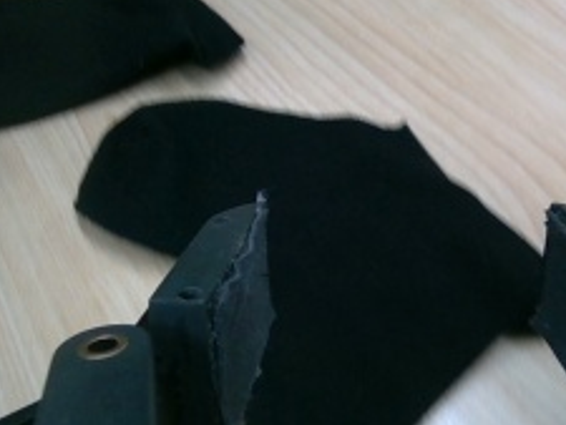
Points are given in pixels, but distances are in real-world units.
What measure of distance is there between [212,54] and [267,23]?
39 mm

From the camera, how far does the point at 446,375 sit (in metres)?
0.167

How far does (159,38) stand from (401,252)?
0.166 metres

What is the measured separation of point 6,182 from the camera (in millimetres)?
243

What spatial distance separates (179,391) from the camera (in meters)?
0.072

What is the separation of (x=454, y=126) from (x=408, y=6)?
92mm

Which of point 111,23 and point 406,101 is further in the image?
point 111,23

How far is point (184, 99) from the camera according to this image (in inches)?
10.18

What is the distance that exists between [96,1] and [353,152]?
17.8 centimetres

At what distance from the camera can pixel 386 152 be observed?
221 mm

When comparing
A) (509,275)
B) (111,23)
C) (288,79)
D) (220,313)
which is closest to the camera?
(220,313)

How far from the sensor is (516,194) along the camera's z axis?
0.669ft

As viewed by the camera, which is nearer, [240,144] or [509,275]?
[509,275]

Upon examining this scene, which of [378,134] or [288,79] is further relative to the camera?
[288,79]

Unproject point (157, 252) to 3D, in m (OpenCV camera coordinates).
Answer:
(-0.046, 0.015, 0.212)

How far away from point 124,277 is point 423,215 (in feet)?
0.364

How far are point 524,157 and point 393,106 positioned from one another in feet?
0.202

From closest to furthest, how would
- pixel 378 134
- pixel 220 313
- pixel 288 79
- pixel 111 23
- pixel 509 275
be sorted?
pixel 220 313
pixel 509 275
pixel 378 134
pixel 288 79
pixel 111 23

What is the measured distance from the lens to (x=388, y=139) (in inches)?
8.89

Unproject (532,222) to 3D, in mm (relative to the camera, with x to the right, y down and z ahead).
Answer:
(94, 4, 196)

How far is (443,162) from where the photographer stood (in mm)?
218

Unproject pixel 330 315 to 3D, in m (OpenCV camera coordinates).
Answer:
(0.017, 0.035, 0.184)

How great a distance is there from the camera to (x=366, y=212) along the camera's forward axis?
0.204 meters
